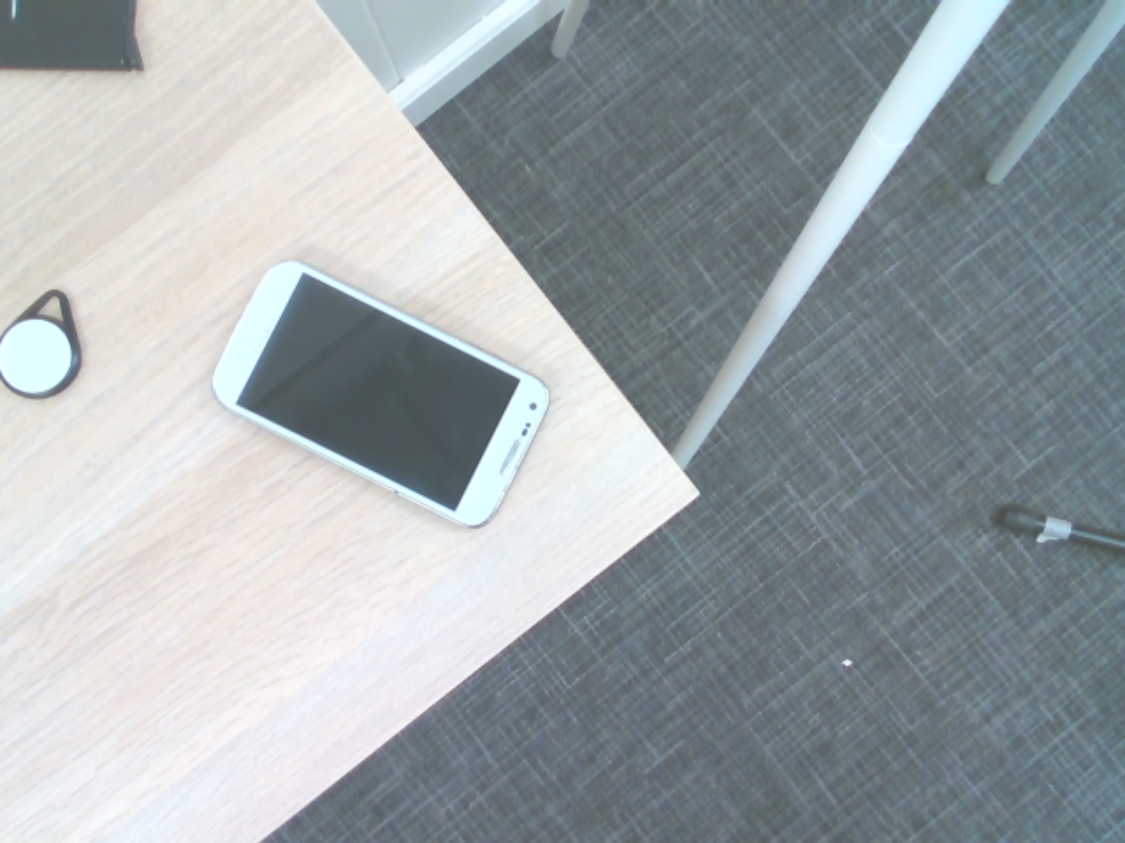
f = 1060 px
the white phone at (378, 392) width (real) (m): 0.067
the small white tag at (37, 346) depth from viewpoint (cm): 43.9
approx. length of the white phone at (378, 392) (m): 0.128
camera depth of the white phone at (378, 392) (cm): 43.4
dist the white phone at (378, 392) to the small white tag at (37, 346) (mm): 141
